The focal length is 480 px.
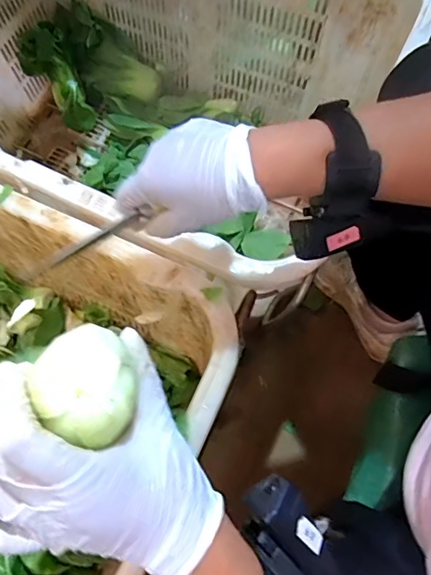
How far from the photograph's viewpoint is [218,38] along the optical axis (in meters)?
0.800

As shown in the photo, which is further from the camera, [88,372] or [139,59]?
[139,59]

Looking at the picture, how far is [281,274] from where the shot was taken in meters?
0.443

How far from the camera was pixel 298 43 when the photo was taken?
2.387 feet

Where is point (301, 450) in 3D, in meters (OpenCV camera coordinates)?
(0.126, 0.241, 0.730)

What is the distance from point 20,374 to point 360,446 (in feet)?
2.023

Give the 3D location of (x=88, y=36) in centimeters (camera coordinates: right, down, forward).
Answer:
(-22.8, -44.8, 81.5)

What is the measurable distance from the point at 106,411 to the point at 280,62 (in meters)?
0.715

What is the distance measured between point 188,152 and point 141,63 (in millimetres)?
653

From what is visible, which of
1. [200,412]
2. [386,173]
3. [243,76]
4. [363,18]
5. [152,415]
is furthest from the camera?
[243,76]

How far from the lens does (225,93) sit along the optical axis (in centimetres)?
87.3

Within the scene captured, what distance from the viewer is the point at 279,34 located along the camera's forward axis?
28.79 inches

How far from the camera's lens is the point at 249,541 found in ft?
0.934

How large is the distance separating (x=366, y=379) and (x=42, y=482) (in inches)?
25.06

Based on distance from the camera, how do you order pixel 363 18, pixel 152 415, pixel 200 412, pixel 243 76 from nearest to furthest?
pixel 152 415
pixel 200 412
pixel 363 18
pixel 243 76

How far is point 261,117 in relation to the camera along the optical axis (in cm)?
87.1

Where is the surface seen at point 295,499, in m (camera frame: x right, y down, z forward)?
(0.048, 0.128, 0.297)

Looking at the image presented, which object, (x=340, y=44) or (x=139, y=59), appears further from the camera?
(x=139, y=59)

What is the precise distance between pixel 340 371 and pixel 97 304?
396 mm

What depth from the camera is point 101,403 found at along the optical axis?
0.731 ft

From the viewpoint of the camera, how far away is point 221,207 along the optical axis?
32.2 cm

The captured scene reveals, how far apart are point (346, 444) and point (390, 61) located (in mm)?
561
